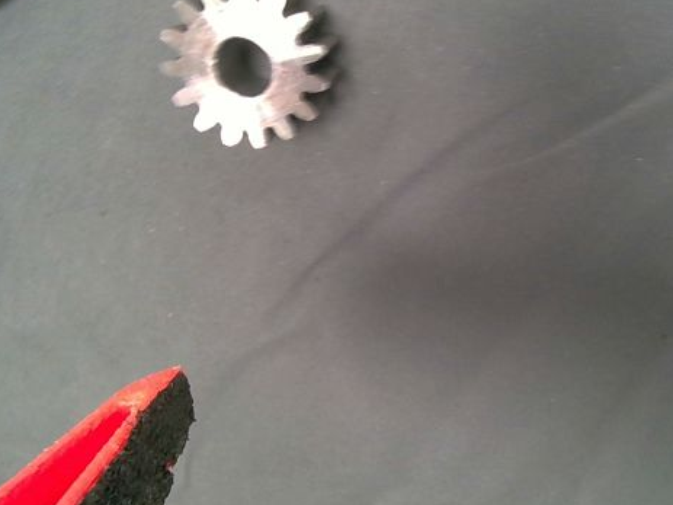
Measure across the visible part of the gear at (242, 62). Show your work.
Actual span ≈ 3.6 cm
Endpoints: (194, 102), (304, 12)
Span in the image = √((304 - 194)² + (102 - 12)²) = 142 px
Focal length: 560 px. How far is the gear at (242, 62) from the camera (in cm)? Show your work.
Distance = focal length × actual span / span in the image = 560 × 3.6 / 142 = 14.2 cm
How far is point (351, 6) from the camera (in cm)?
15.1
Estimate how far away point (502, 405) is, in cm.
21.4
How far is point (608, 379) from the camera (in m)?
0.206
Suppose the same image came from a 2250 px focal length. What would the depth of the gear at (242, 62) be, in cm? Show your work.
Distance = focal length × actual span / span in the image = 2250 × 3.6 / 142 = 57.0 cm
